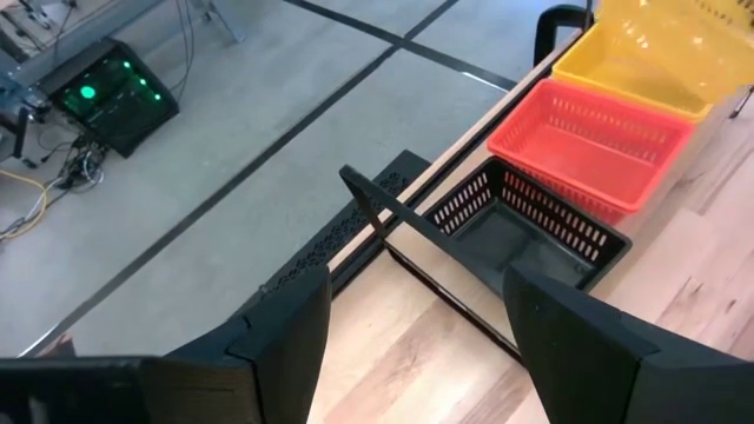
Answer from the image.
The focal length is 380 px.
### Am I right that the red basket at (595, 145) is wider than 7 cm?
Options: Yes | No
Yes

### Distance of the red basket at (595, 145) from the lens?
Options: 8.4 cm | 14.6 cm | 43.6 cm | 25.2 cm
43.6 cm

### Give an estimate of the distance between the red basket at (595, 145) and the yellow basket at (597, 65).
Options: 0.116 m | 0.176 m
0.116 m

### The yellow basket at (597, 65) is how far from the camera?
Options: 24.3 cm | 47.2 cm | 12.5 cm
47.2 cm

